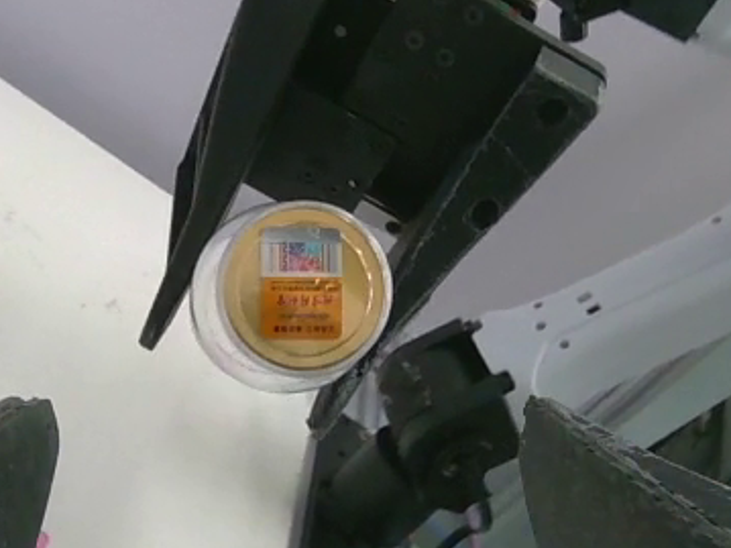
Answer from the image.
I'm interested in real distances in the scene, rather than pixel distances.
est. distance the point at (430, 157) to the point at (143, 392): 0.301 meters
range to the point at (330, 280): 0.179 meters
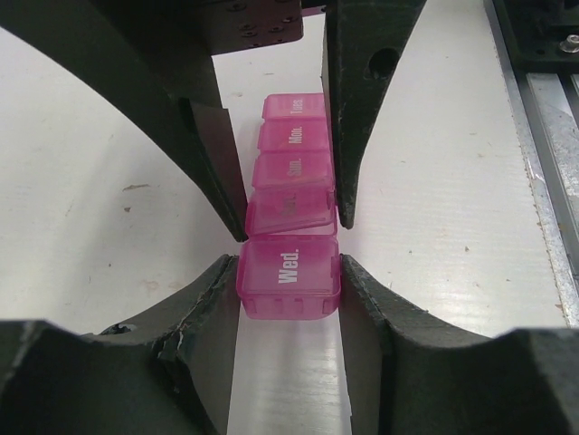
est. distance the point at (197, 266) to the point at (232, 105): 0.122 meters
range to the point at (411, 312): 0.087 meters
